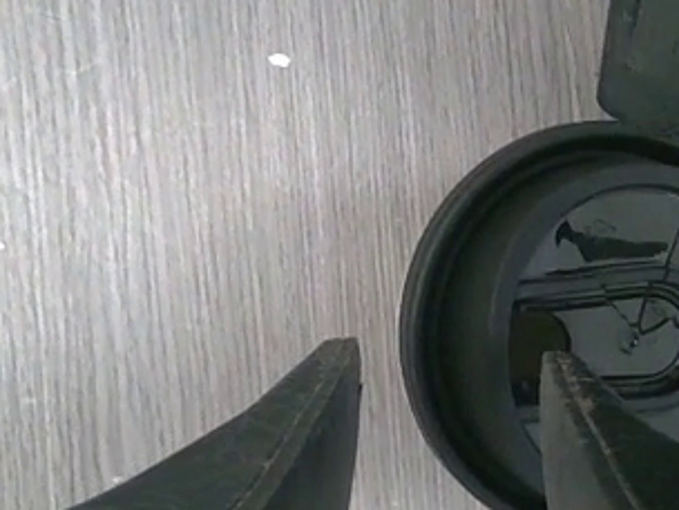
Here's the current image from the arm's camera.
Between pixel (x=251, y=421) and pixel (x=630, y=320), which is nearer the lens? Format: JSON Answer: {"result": "pixel (x=251, y=421)"}
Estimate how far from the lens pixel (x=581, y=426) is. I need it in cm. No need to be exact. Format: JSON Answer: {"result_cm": 10}
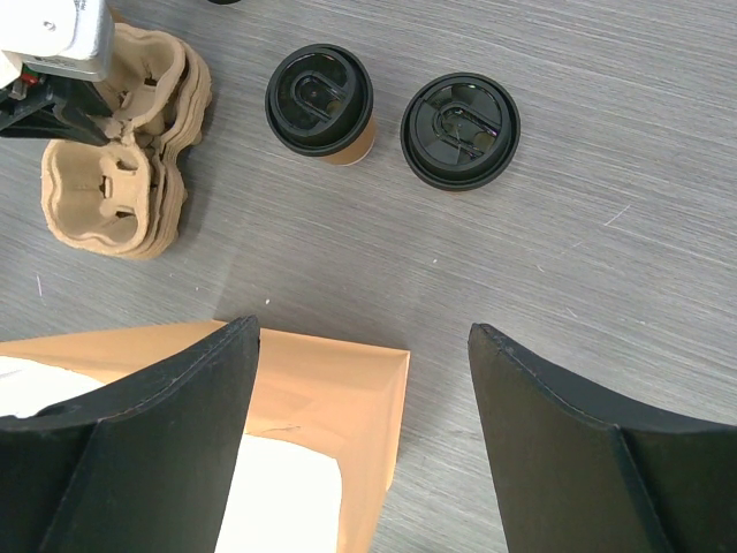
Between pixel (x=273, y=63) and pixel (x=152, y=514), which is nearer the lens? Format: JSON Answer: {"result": "pixel (x=152, y=514)"}
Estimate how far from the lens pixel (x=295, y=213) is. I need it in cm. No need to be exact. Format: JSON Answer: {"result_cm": 46}
